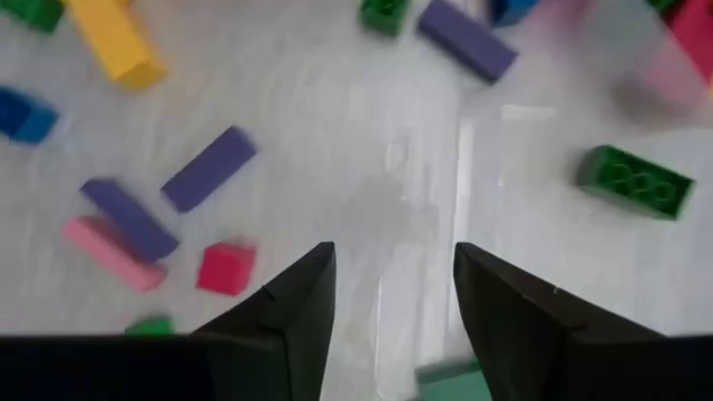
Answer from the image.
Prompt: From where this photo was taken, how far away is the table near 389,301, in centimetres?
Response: I'd estimate 28.3 centimetres.

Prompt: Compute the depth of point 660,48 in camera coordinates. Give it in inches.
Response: Maybe 8.6 inches.

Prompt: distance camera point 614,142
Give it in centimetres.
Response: 27.4 centimetres, roughly.

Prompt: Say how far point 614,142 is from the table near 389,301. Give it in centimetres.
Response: 21.2 centimetres

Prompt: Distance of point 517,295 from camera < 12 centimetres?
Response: yes

